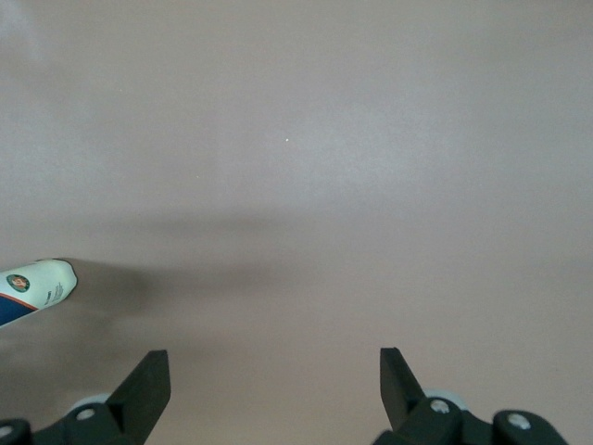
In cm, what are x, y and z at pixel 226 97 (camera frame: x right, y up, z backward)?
(-11.3, 19.9, -56.3)

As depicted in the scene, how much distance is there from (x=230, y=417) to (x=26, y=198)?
19.67 inches

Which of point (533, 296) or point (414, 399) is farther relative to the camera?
point (533, 296)

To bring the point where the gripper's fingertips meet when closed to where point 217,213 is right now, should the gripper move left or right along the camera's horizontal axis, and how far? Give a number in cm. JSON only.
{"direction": "left", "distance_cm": 12.1}

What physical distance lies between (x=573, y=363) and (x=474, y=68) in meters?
0.535

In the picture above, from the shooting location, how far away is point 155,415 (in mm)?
133

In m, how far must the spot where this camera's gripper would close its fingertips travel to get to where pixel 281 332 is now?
0.461

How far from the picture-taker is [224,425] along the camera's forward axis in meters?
0.626

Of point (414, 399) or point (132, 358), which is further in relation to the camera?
point (132, 358)

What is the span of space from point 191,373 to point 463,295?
0.484 m

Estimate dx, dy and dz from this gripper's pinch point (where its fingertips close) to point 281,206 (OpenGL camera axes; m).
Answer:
(-0.017, 0.088, -0.420)

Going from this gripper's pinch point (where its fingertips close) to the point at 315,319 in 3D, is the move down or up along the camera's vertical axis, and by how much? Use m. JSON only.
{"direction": "down", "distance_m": 0.101}

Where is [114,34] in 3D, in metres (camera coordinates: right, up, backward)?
(-0.285, 0.293, -0.549)

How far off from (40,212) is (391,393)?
0.640 meters

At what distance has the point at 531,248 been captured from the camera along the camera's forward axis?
0.598m

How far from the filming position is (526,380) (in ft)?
2.050

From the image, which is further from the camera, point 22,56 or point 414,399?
point 22,56

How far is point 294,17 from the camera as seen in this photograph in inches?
21.68

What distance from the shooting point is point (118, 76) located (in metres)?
0.556

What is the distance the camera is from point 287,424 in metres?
0.628

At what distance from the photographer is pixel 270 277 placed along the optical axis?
1.956ft

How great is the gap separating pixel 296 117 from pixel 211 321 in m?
0.364

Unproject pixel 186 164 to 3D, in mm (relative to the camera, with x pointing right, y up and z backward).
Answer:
(-179, 95, -573)

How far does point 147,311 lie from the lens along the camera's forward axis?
0.599 metres

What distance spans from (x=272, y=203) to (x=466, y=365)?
1.437 ft
